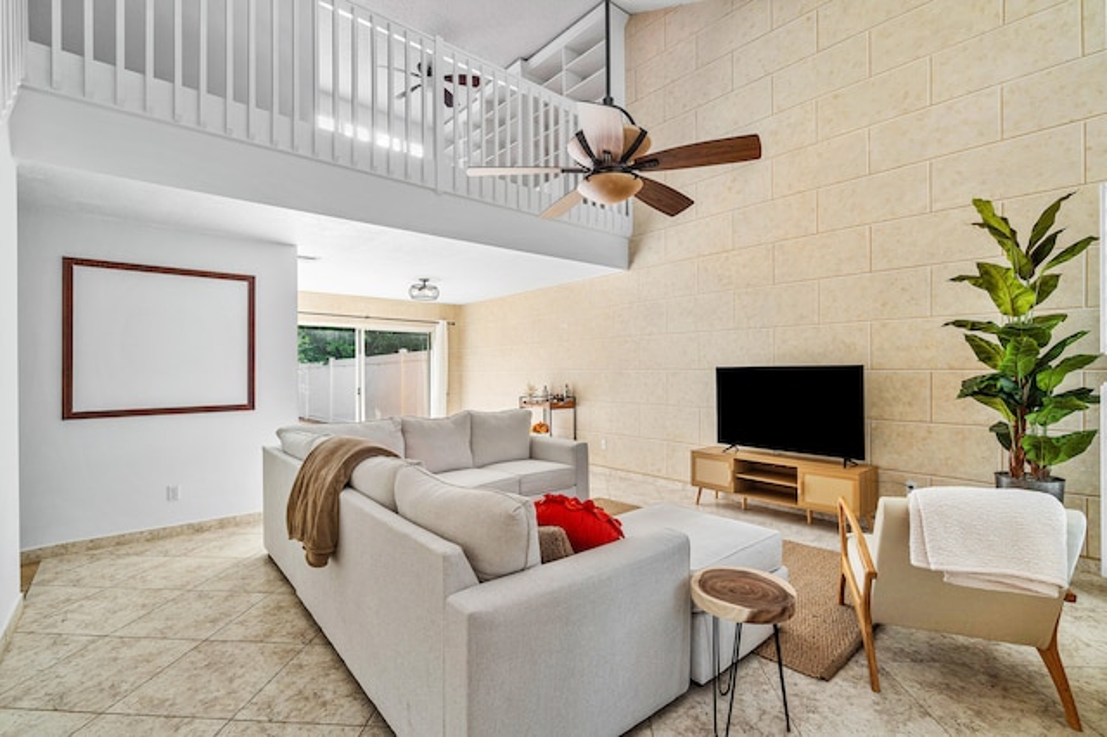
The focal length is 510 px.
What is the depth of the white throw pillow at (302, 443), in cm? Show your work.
Edges: (276, 436), (329, 436)
Real size ~ 29.7 cm
Apparent size = 329 - 276 = 53 px
Distance from the camera = focal length * real size / apparent size = 510 * 29.7 / 53 = 285.8 cm
